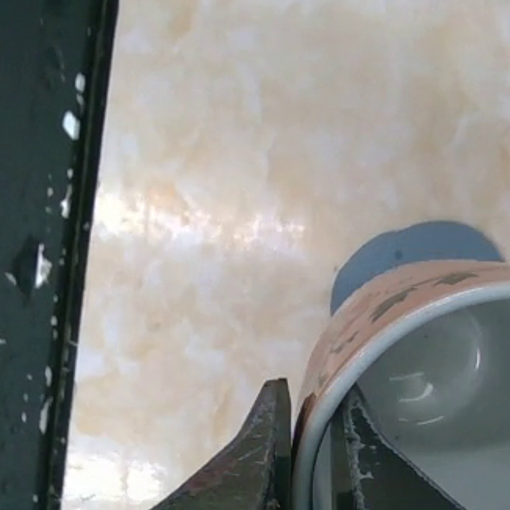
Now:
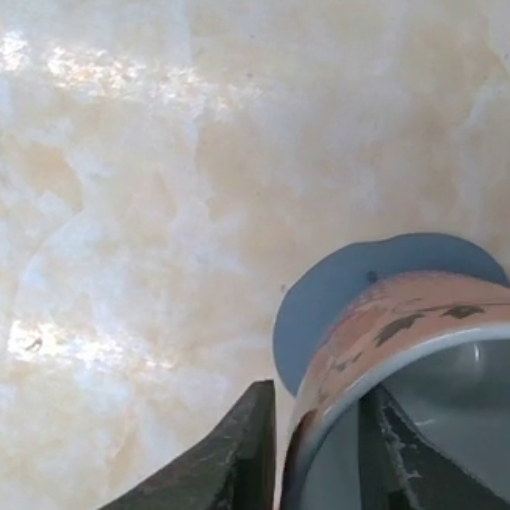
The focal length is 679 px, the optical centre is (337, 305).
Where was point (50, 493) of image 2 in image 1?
[167, 447]
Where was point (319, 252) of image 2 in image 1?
[359, 240]
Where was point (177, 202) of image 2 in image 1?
[256, 212]
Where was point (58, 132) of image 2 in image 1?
[171, 168]
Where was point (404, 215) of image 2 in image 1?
[417, 209]
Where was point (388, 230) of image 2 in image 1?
[407, 221]
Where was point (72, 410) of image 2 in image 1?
[183, 376]
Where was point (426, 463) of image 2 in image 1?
on the gripper
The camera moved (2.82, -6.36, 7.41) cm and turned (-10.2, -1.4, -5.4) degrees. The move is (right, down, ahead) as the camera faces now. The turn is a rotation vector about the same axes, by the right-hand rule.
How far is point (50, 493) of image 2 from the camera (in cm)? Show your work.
Same point in image 1: (167, 447)
Lens distortion: small
With the camera's turn undone = (167, 447) rotated by (10.2, 1.4, 5.4) degrees = (181, 308)
Disparity in y = 308 - 493 = -185 px
Pixels from centre = 308 - 305 = 3 px
Depth = (focal length × move down - pixels from centre × move ahead) / disparity = (679 × (-6.36) - 3 × 7.41) / (-185) = (-4318.44 - 22.23) / (-185) = -4340.67 / (-185) = 23.5 cm
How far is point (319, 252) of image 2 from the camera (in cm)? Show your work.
Same point in image 1: (359, 240)
Lens distortion: small
With the camera's turn undone = (359, 240) rotated by (10.2, 1.4, 5.4) degrees = (389, 118)
Disparity in y = 118 - 252 = -134 px
Pixels from centre = 118 - 305 = -187 px
Depth = (focal length × move down - pixels from centre × move ahead) / disparity = (679 × (-6.36) - (-187) × 7.41) / (-134) = (-4318.44 - (-1385.67)) / (-134) = -2932.77 / (-134) = 21.9 cm
